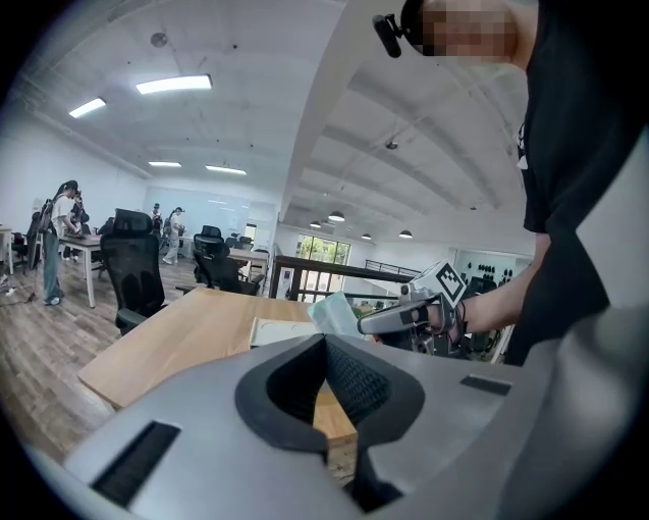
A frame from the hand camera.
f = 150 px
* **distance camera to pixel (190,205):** 411 centimetres
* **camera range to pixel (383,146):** 302 centimetres
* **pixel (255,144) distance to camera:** 353 centimetres
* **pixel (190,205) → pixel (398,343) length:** 641 centimetres
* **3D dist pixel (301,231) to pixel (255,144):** 370 centimetres
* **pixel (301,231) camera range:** 645 centimetres
